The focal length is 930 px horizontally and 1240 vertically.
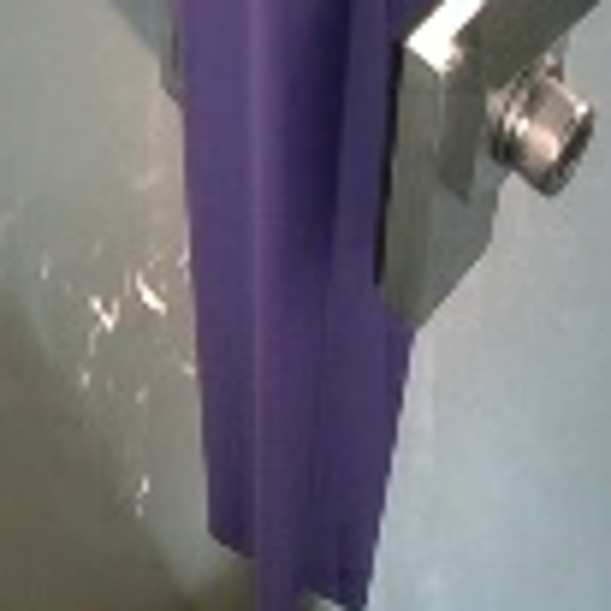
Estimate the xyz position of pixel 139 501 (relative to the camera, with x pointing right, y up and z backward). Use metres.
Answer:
(-0.047, -0.042, -0.262)

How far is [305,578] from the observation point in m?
0.21

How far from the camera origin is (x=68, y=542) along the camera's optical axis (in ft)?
0.72

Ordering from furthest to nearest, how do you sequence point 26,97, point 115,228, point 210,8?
point 26,97
point 115,228
point 210,8

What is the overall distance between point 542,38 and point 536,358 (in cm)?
19.8

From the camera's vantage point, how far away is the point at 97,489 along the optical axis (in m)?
0.24

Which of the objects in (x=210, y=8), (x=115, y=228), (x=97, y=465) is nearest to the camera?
(x=210, y=8)

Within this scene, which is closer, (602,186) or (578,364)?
(578,364)

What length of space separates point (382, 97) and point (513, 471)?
170 millimetres

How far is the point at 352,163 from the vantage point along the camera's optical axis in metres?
0.14

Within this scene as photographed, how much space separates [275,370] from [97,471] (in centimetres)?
11.4

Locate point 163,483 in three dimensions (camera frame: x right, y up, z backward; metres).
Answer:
(-0.041, -0.039, -0.265)

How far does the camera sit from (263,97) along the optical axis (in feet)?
0.38

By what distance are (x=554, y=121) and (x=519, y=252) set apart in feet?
0.70

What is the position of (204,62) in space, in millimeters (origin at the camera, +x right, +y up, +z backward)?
(-14, 26, -131)

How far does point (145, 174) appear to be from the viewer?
1.042 feet

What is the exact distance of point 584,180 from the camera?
333 mm

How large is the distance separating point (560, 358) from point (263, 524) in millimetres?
147

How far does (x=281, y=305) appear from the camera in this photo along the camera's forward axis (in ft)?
0.47

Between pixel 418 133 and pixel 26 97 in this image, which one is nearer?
pixel 418 133

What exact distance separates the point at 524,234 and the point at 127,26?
158 mm

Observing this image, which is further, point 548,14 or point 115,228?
point 115,228

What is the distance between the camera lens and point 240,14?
12.5 cm
